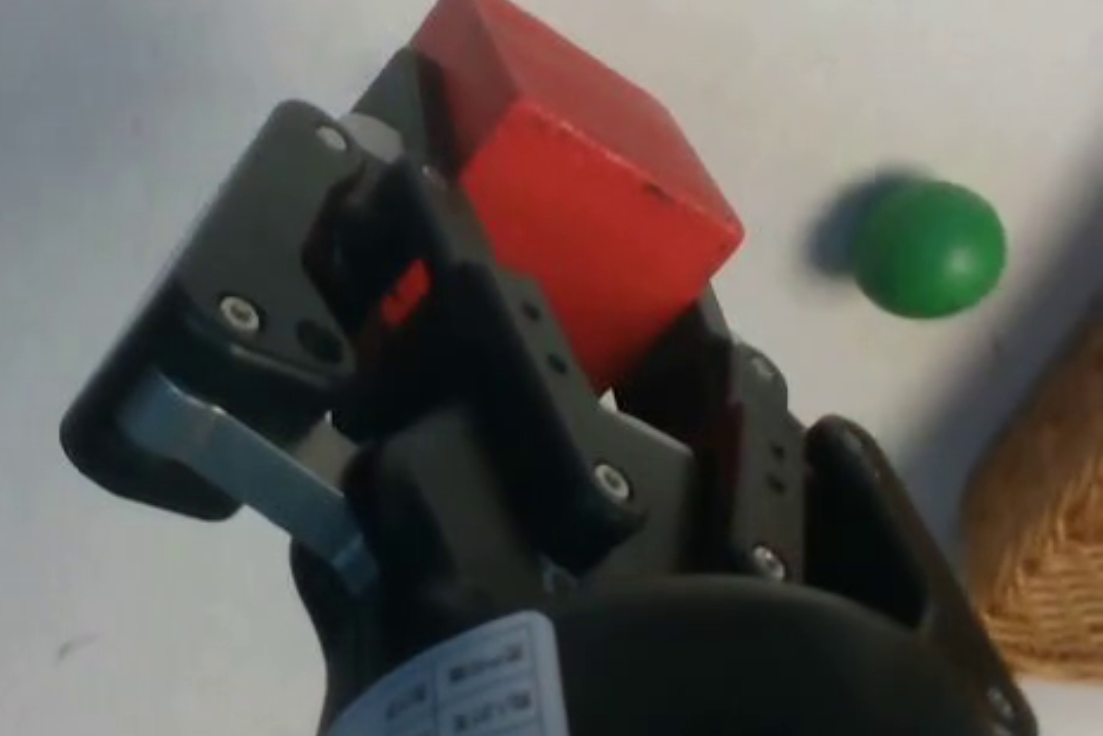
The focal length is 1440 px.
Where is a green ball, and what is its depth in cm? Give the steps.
Position in the image: (928, 243)
Edges: (929, 181), (929, 319)
Size in the image = 319 - 181 = 138 px
Real size ≈ 4.1 cm
Depth = focal length * real size / size in the image = 1440 * 4.1 / 138 = 42.8 cm
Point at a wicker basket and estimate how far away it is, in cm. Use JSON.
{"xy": [1037, 516], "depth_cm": 48.6}
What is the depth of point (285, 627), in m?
0.527
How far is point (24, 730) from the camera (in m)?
0.531
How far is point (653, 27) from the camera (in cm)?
39.9
